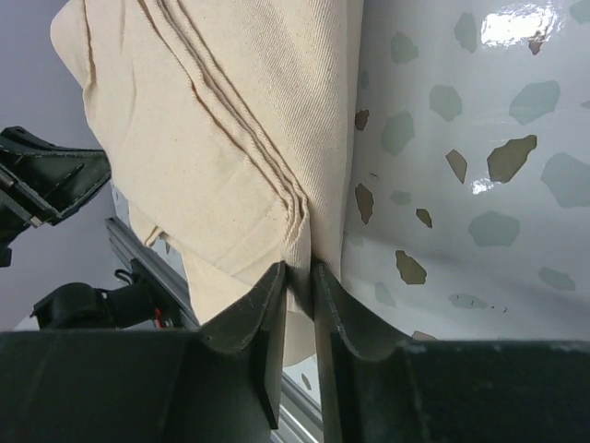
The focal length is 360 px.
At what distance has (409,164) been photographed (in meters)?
0.162

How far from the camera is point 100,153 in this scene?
35.4cm

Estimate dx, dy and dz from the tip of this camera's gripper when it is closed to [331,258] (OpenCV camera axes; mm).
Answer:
(14, -4, 8)

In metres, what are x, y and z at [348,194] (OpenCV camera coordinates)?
(0.025, -0.018, 0.196)

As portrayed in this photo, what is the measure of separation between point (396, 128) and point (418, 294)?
79mm

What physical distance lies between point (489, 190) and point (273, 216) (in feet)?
0.293

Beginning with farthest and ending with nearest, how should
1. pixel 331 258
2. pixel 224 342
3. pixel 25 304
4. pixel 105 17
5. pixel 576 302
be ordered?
pixel 25 304 → pixel 105 17 → pixel 331 258 → pixel 576 302 → pixel 224 342

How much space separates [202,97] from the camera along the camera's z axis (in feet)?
0.568

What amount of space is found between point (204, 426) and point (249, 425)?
0.096ft

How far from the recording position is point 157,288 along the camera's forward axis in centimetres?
54.1

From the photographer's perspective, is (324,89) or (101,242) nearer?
(324,89)

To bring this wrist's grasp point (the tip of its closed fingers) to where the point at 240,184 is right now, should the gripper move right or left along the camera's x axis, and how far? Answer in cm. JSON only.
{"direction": "left", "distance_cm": 2.8}

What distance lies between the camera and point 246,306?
95 millimetres

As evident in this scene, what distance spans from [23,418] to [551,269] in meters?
0.148

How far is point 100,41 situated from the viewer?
0.229 m

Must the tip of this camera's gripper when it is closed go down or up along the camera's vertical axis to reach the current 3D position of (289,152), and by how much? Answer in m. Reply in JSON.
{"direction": "up", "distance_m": 0.048}

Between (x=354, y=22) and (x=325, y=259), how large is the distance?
0.096m

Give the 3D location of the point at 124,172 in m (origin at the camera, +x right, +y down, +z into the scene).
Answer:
(-0.123, -0.038, 0.251)

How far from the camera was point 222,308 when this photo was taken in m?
0.221

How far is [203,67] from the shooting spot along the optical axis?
171mm

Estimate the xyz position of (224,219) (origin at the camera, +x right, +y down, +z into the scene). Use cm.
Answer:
(-4.0, -0.4, 18.7)

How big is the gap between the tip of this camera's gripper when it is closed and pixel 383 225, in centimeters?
5.7

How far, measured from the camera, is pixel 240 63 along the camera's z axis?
0.512ft

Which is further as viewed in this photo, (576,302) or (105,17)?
(105,17)

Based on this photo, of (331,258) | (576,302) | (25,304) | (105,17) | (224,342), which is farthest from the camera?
(25,304)

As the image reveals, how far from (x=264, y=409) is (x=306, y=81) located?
0.380 ft

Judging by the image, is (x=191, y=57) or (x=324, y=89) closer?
(x=324, y=89)
